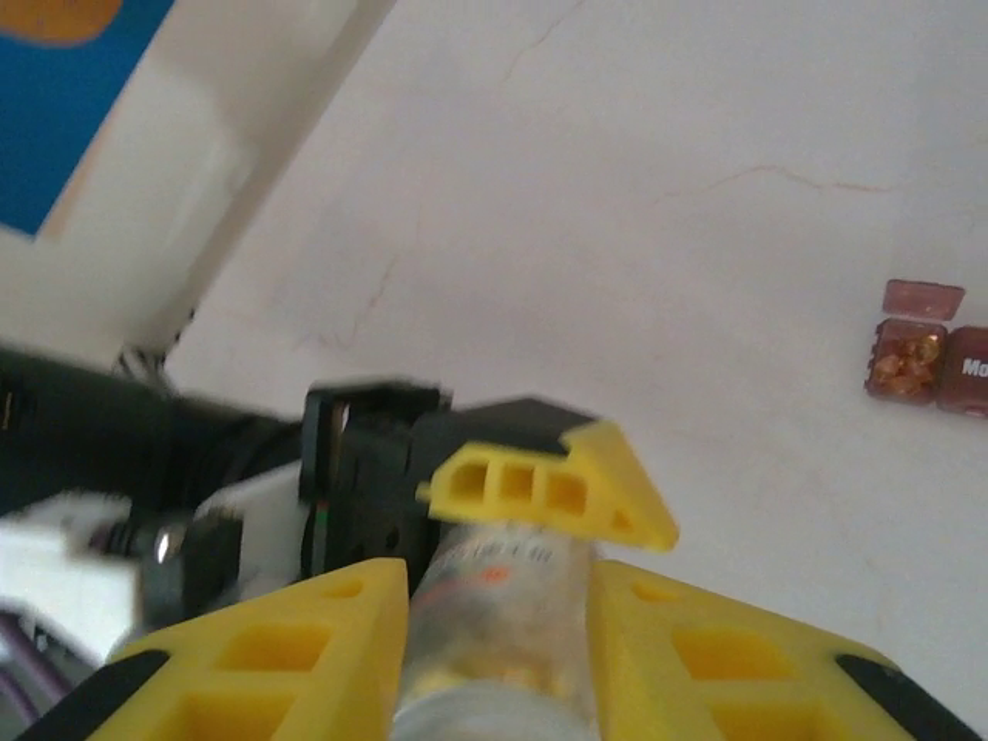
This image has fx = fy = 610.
Query: Is the gripper's left side, from the camera's view, the side facing the pinkish lid? Answer in JSON.
Result: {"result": "no"}
Query: To turn away from the pinkish lid, should the wrist camera pan right or left? Answer in JSON.
Result: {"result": "left"}
